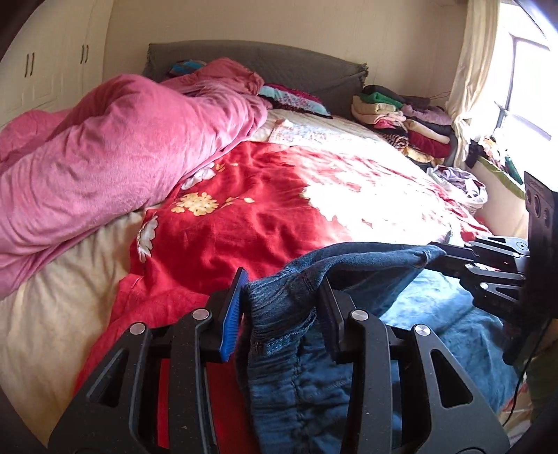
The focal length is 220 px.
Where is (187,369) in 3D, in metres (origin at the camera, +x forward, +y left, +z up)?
(0.048, 0.027, -0.043)

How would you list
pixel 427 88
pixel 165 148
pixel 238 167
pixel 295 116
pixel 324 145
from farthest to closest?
pixel 427 88 → pixel 295 116 → pixel 324 145 → pixel 238 167 → pixel 165 148

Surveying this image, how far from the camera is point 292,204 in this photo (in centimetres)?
32.9

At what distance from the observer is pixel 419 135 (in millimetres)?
1428

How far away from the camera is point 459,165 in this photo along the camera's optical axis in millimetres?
1397

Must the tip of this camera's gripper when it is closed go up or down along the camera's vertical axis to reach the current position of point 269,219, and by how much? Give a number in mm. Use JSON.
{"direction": "up", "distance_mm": 40}

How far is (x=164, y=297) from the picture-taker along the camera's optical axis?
0.182 meters

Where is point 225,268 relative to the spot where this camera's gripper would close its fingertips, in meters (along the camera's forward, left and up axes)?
(0.094, 0.057, -0.013)

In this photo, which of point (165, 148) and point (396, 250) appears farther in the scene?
point (165, 148)

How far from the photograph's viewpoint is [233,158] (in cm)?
51.3

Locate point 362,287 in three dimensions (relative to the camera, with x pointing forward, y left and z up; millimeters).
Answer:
(129, -55, -41)

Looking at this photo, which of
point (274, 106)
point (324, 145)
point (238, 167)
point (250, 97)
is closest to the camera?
point (238, 167)

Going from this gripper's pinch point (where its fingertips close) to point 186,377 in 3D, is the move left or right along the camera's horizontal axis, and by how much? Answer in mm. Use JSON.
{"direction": "left", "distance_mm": 26}

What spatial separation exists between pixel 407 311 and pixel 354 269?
148 millimetres

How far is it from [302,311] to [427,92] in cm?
295.4

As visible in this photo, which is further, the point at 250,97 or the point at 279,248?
the point at 250,97

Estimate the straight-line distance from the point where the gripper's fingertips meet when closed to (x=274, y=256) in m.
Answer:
0.123

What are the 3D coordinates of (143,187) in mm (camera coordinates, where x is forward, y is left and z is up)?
(267, 198, 52)

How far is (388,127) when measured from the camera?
144.5 centimetres

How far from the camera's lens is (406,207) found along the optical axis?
43.2cm

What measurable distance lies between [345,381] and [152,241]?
0.250m

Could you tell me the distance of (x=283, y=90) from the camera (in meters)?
1.414

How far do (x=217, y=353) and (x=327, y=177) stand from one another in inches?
18.29

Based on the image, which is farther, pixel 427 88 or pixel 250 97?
pixel 427 88

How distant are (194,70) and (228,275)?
178.5 centimetres

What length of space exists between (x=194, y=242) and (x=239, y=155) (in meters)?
0.357

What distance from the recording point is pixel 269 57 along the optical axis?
4.953ft
